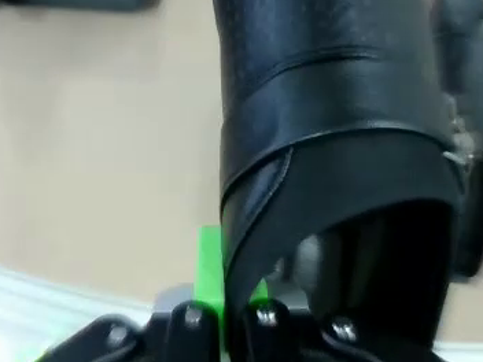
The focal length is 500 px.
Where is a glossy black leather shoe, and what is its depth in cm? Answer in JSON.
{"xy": [335, 137], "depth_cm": 10.9}
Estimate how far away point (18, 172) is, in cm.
55.5
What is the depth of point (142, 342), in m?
0.099
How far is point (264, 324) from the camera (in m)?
0.102
